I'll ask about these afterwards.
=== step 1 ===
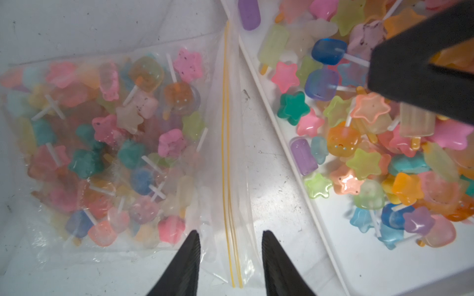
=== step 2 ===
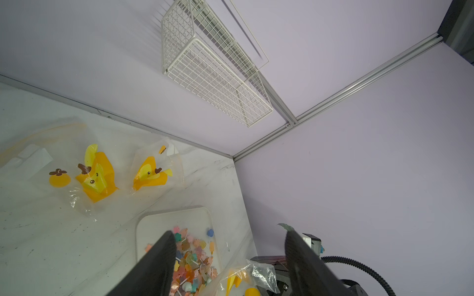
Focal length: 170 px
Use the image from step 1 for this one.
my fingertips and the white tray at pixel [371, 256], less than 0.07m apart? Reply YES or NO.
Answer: NO
